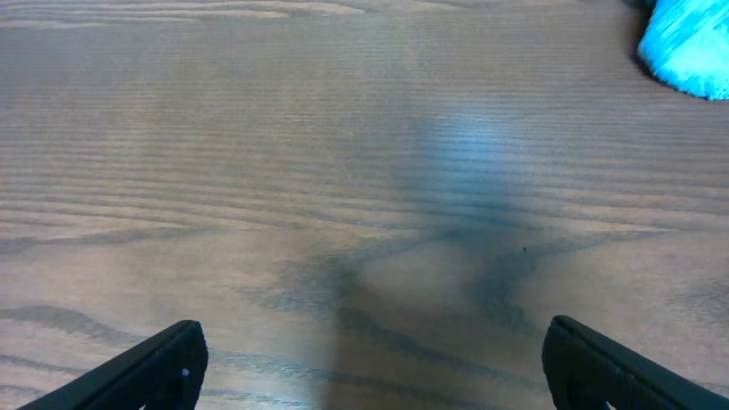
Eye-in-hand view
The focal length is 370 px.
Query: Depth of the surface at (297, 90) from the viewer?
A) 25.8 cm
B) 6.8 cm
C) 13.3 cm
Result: A
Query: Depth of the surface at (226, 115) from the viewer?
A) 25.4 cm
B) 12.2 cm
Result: A
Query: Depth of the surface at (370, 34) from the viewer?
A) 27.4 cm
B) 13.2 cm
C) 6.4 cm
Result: A
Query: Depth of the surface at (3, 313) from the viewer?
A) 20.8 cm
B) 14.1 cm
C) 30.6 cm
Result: A
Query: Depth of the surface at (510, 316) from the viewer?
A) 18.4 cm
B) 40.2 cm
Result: A
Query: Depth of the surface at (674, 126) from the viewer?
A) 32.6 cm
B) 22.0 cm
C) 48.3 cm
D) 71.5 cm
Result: B
